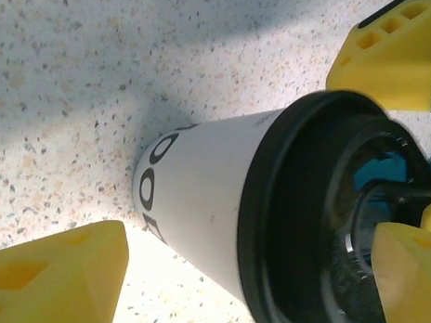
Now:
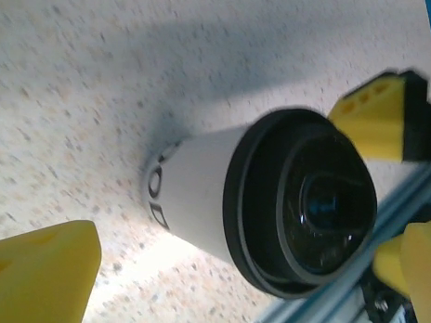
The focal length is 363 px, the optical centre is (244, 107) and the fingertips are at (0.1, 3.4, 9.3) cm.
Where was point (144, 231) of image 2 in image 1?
[138, 245]
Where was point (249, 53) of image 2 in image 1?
[259, 15]
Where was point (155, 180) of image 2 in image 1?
[147, 186]
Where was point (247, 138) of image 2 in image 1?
[271, 140]
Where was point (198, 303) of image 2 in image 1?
[208, 320]
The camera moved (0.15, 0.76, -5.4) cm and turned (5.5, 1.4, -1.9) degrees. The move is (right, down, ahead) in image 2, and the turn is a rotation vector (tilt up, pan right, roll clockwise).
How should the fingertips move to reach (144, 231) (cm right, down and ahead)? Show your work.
In image 1: (138, 245)
Lens distortion: small
With the camera's turn undone = (138, 245) rotated by (-5.5, -1.4, 1.9) degrees = (118, 284)
Parallax in y = 284 - 231 = 53 px
Pixels from centre = 284 - 107 = 177 px
Depth = (focal length × move down - pixels from centre × move ahead) / parallax = (363 × 0.76 - 177 × (-5.4)) / 53 = (275.88 - (-955.8)) / 53 = 1231.68 / 53 = 23.2 cm
Right of the camera = (x - centre x) × depth / focal length = (144 - 244) × 23.2 / 363 = -6.4 cm
Down from the camera = (y - centre y) × depth / focal length = (231 - 107) × 23.2 / 363 = 7.9 cm
Offset = (right, down, depth) - fingertips = (-6.4, 7.9, 23.2) - (0.1, 3.4, 9.3) = (-6.5, 4.5, 13.9) cm
Between the fingers? no
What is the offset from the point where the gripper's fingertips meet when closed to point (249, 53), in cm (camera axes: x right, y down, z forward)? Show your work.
In image 1: (259, 15)
Lens distortion: small
With the camera's turn undone = (259, 15) rotated by (-5.5, -1.4, 1.9) degrees = (252, 52)
Parallax in x = 252 - 249 = 3 px, too small to triangulate
Depth by eye ≈ 31.1 cm
Right of the camera = (x - centre x) × depth / focal length = (249 - 244) × 31.1 / 363 = 0.4 cm
Down from the camera = (y - centre y) × depth / focal length = (53 - 107) × 31.1 / 363 = -4.6 cm
Offset = (right, down, depth) - fingertips = (0.4, -4.6, 31.1) - (0.1, 3.4, 9.3) = (0.3, -8.0, 21.8) cm
Between the fingers? no
